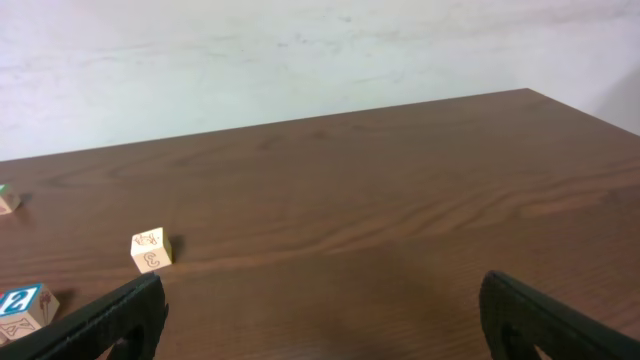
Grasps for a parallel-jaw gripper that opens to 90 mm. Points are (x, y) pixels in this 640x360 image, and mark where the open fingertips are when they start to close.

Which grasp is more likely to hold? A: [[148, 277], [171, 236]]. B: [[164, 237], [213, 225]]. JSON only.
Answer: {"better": "A", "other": "slips"}

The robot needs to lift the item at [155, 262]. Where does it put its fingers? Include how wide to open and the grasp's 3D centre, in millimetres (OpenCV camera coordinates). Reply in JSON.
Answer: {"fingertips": [[128, 263], [182, 248]], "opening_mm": 54, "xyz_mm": [-168, 81, 336]}

